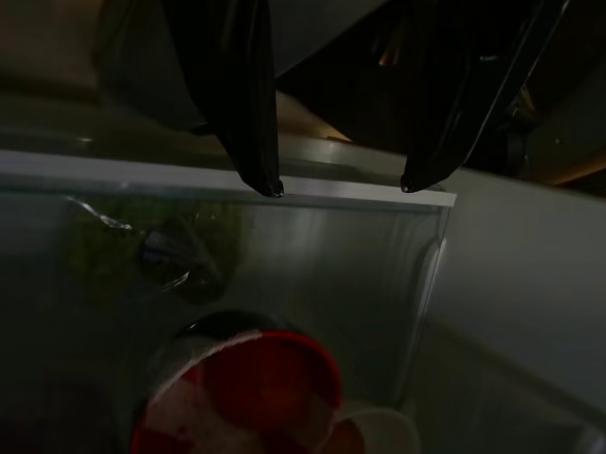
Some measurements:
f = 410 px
- Compute the depth of point (455,112) in camera coordinates.
- 77 mm
- Give me the depth of point (547,188).
- 287 mm
- Estimate how far from the lens point (441,135) is.
- 83 mm
- What distance is point (201,169) from the camera at?
- 212 mm
- Depth of point (550,10) from the viewer?
- 60 mm
- From the camera's point of view, is point (256,119) more than 100 mm away? Write 1 for yes and 0 for no.
- 0
- the depth at point (238,451)?
- 296 mm
- what's the real distance point (256,119) to point (201,169)
- 137 mm
